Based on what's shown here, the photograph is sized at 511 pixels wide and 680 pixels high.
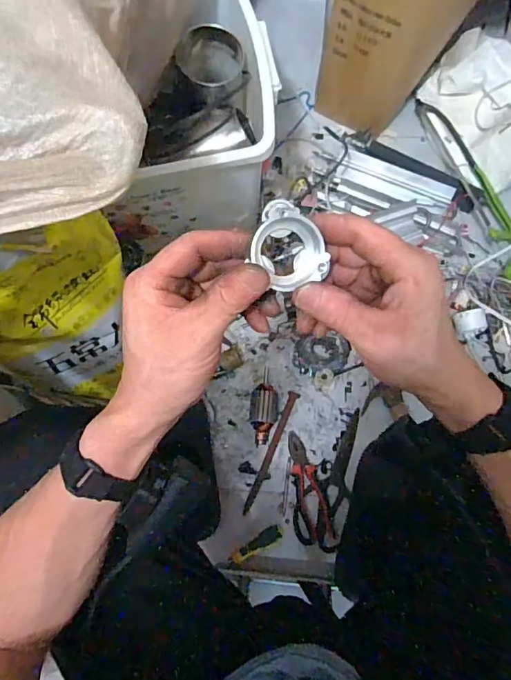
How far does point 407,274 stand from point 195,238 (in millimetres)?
128

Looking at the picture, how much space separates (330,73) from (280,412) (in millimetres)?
722

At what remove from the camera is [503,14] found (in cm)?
112.4

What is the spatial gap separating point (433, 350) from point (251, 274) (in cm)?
12.4

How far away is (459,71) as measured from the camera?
3.376 ft

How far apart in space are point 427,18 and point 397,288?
821mm

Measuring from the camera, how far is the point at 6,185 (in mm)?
355

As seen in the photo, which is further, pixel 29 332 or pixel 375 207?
pixel 375 207

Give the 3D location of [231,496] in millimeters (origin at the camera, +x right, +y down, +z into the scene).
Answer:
(-45, 298, 866)

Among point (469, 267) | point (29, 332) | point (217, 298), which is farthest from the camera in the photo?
point (469, 267)

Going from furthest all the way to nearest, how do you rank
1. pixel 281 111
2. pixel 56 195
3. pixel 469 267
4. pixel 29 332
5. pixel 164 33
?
pixel 281 111, pixel 469 267, pixel 164 33, pixel 29 332, pixel 56 195

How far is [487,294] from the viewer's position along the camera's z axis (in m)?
0.936

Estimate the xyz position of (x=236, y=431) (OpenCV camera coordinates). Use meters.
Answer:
(-0.037, 0.181, 0.902)

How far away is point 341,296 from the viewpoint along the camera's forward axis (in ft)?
0.901

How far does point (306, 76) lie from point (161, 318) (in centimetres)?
106.8

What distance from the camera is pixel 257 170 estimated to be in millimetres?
817

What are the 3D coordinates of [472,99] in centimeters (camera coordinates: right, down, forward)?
(48.7, -54.0, 102.5)

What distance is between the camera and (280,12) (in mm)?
1213

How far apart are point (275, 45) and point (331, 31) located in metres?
0.329

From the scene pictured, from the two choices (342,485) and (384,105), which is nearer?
(342,485)

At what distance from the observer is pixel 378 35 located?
2.799ft

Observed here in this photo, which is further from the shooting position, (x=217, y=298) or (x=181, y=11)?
(x=181, y=11)

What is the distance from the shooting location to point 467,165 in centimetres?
99.3
